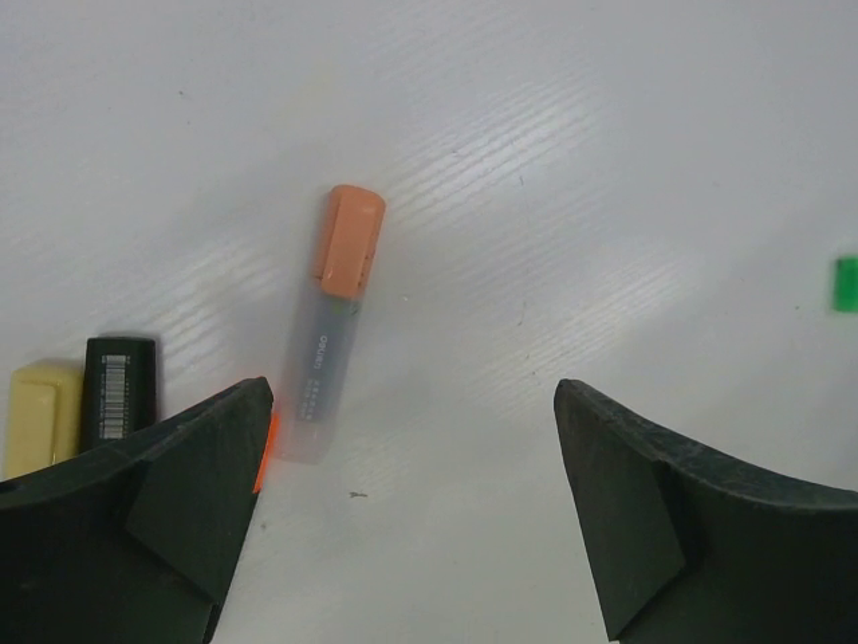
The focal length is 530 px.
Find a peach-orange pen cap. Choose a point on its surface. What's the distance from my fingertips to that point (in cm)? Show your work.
Where the fingertips would meet: pixel (412, 386), depth ≈ 14.9 cm
Peach-orange pen cap: pixel (355, 208), depth ≈ 21.0 cm
Ahead = object depth - fingertip depth = 21.0 - 14.9 = 6.1 cm
Right of the fingertips ≈ -2.5 cm
Down from the fingertips ≈ -6.5 cm
Total distance = √(ahead² + right² + down²) = √(6.1² + (-2.5)² + (-6.5)²) = 9.3 cm
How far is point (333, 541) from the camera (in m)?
0.238
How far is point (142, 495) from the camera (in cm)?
8.4
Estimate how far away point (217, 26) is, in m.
0.202
